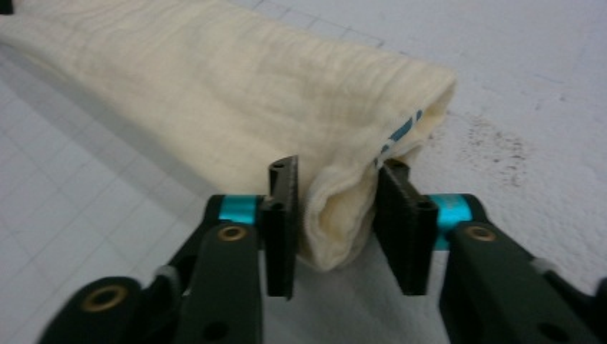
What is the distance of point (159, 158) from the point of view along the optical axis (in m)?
0.135

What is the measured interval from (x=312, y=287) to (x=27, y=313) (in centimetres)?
10.4

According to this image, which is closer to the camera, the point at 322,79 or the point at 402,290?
the point at 402,290

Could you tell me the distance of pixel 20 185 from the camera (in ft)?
0.460

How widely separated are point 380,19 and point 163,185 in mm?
129

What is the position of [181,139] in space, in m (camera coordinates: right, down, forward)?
(-0.046, -0.013, 0.118)

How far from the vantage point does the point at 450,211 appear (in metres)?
0.072

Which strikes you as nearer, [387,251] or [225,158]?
[387,251]

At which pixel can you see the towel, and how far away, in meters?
(215, 92), 0.125 meters

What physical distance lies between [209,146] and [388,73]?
0.067 meters

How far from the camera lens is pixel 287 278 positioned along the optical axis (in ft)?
0.238

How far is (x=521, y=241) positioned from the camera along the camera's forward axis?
0.097 meters

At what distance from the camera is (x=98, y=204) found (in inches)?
5.06

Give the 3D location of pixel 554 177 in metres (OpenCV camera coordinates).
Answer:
(0.086, 0.001, 0.105)

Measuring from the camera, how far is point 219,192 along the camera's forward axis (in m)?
0.108

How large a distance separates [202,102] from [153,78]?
31mm

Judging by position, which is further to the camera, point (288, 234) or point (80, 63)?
point (80, 63)

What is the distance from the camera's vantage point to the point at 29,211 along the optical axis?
0.133m
